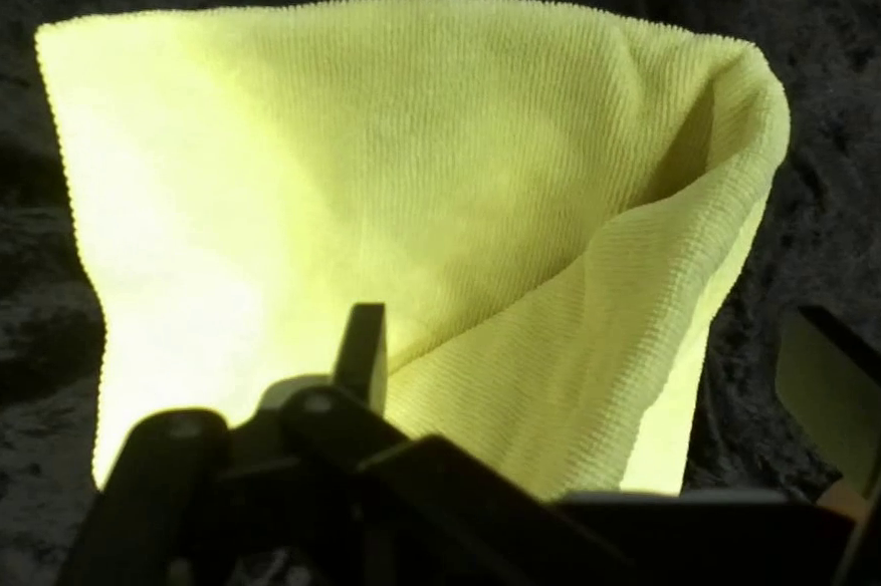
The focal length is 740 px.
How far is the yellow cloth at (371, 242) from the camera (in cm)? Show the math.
Real size: about 19.0 cm
Opposite edges: (77, 234), (745, 253)
Size in the image = sqrt((745 - 77)^2 + (253 - 234)^2) = 668 px
Depth = focal length * real size / size in the image = 740 * 19.0 / 668 = 21.0 cm
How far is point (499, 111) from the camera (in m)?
0.21
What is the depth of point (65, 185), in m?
0.22
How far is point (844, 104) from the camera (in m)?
0.23
